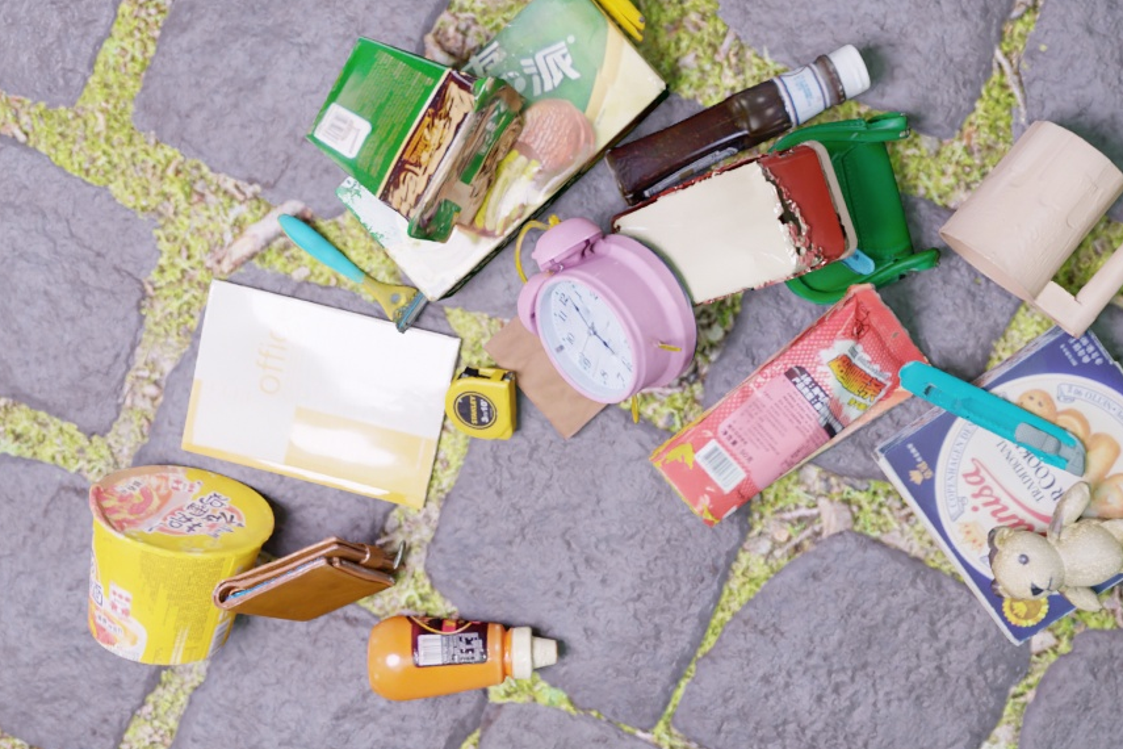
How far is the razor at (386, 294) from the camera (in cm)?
94.1
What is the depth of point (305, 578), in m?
0.910
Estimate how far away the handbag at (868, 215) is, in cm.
88.0
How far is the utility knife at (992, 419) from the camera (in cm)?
87.3
